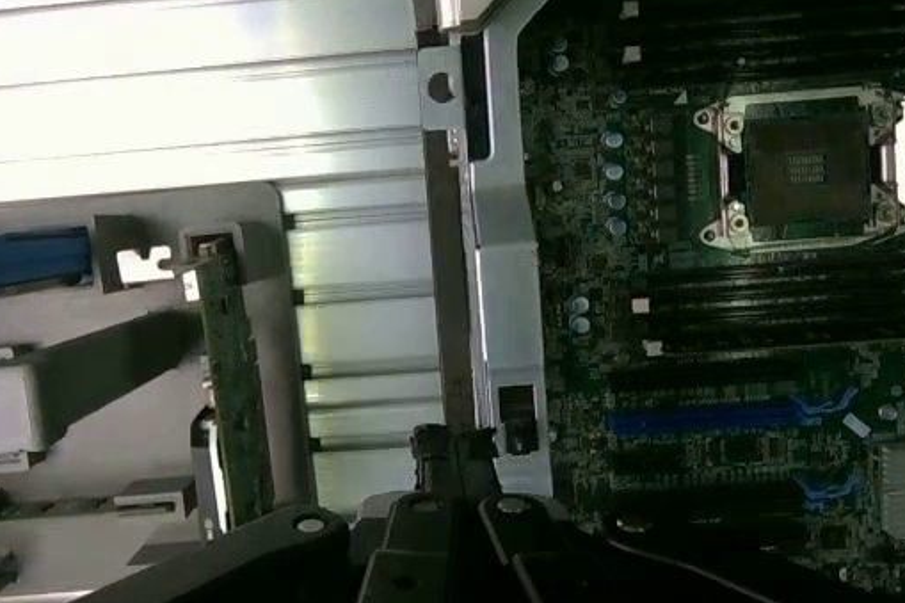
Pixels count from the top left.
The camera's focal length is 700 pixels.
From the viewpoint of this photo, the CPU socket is 0.331m away.
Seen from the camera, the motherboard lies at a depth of 0.332m.
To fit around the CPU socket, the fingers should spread 0.083m.
